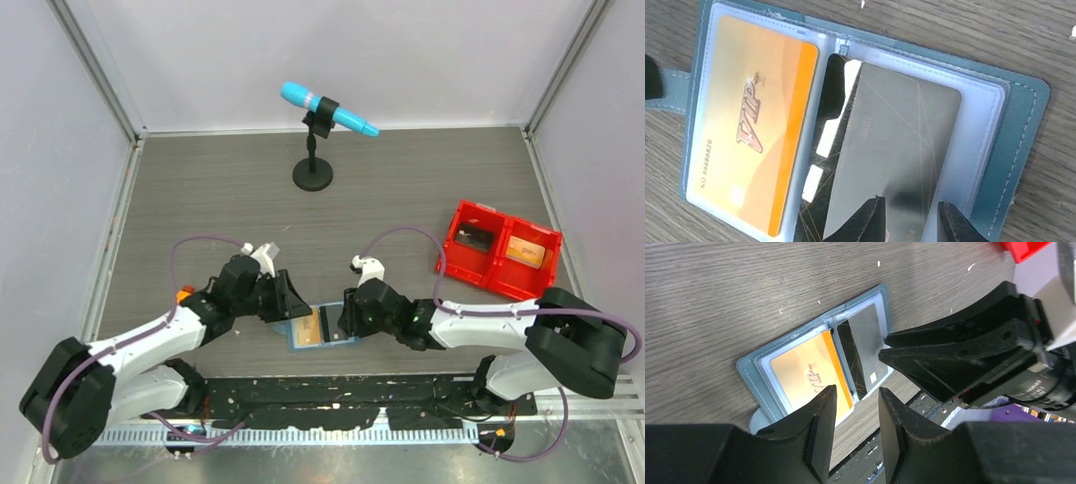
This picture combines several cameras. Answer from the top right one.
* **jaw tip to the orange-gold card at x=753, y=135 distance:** 3 inches
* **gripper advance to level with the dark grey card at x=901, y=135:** 1 inch
